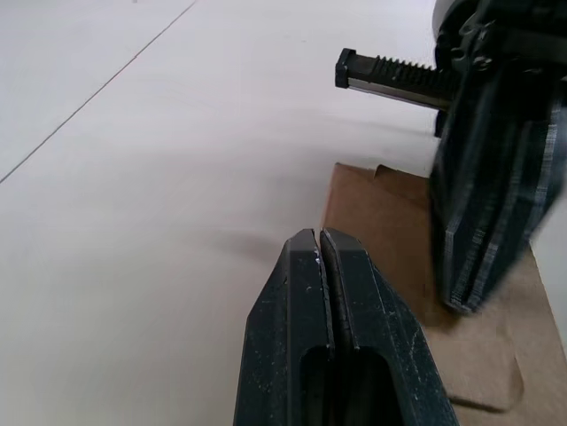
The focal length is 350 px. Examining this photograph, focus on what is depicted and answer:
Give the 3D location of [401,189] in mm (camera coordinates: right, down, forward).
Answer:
(42, -8, 125)

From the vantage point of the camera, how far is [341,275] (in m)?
0.069

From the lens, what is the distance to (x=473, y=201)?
8.5 cm

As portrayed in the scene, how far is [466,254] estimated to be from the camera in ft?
0.272

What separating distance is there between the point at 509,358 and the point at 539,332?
1.2 centimetres

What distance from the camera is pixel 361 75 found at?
135 millimetres

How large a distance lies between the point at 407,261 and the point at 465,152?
0.109 ft

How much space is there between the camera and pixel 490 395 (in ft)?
0.256

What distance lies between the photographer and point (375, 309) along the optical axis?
0.207 feet

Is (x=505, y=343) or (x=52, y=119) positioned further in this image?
(x=52, y=119)

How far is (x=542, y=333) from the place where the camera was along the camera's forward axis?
0.091 meters

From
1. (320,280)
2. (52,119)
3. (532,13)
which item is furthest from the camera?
(52,119)

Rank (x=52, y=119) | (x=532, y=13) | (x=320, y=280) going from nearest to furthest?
1. (x=320, y=280)
2. (x=532, y=13)
3. (x=52, y=119)

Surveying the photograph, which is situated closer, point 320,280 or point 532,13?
point 320,280

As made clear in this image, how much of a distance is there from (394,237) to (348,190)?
0.090 feet

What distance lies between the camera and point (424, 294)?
9.4 cm

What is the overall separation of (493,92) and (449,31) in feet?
0.154

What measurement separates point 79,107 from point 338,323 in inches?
10.44

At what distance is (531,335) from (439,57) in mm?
106

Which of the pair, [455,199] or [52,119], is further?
[52,119]

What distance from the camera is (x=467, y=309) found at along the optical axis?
0.079 m

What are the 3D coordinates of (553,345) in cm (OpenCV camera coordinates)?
(7.0, 3.5, 8.9)

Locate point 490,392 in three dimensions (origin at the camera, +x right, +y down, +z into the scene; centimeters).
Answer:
(4.7, 4.2, 7.9)
